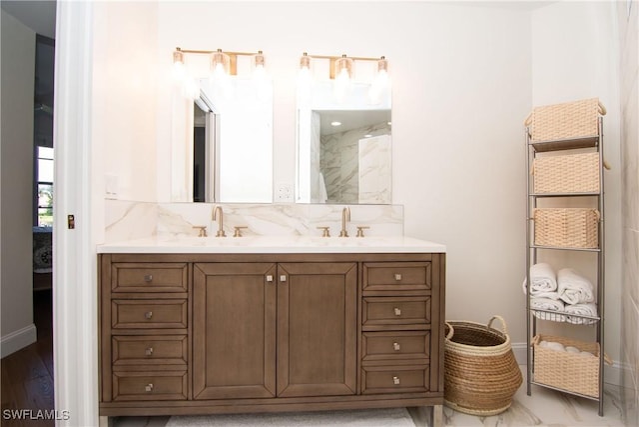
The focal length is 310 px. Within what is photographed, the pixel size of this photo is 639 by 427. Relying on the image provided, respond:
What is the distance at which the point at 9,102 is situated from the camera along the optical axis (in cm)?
213

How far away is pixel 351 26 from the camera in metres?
1.99

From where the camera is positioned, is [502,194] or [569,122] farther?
[502,194]

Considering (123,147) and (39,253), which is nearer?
(123,147)

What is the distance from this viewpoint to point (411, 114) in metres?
2.01

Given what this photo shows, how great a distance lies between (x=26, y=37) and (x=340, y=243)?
2766mm

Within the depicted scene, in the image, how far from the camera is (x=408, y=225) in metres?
2.01

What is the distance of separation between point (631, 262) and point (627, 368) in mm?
547

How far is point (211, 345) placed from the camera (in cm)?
135

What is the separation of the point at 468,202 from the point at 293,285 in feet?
4.44

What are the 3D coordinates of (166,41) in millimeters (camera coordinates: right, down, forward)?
(-961, -1077, 1917)

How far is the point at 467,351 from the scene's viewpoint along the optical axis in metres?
1.51

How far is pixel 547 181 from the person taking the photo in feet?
5.42

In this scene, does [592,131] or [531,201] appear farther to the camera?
[531,201]

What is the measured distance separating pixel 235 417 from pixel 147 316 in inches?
26.5

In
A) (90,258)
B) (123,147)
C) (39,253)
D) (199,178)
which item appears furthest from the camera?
(39,253)

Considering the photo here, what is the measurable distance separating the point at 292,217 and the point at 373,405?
43.3 inches

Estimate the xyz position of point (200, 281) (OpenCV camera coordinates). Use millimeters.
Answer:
(-523, 298, 1341)

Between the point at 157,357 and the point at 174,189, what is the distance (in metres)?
0.99

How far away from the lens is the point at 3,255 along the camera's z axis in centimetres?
204

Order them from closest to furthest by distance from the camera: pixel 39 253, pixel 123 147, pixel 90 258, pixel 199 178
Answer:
pixel 90 258, pixel 123 147, pixel 199 178, pixel 39 253

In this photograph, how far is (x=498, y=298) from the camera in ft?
6.74

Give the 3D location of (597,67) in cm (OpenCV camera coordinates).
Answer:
(171, -89, 188)
